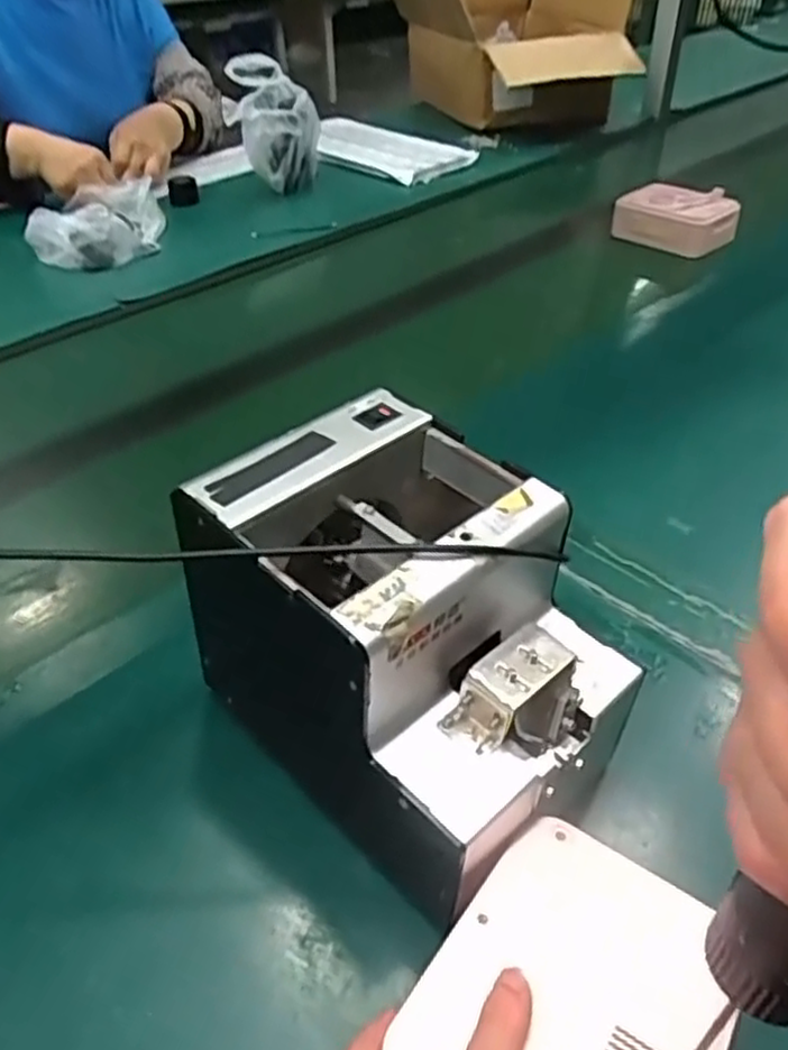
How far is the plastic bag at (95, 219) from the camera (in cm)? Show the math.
Edge pixels: (24, 239), (165, 216)
Actual size ≈ 17.6 cm
Size in the image = sqrt((165 - 24)^2 + (239 - 216)^2) = 143 px
Focal length ≈ 810 px
Depth = focal length * actual size / size in the image = 810 * 17.6 / 143 = 99.7 cm
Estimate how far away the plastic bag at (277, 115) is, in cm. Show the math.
Edge pixels: (232, 57), (309, 185)
Actual size ≈ 20.8 cm
Size in the image = sqrt((309 - 232)^2 + (185 - 57)^2) = 149 px
Depth = focal length * actual size / size in the image = 810 * 20.8 / 149 = 113.1 cm
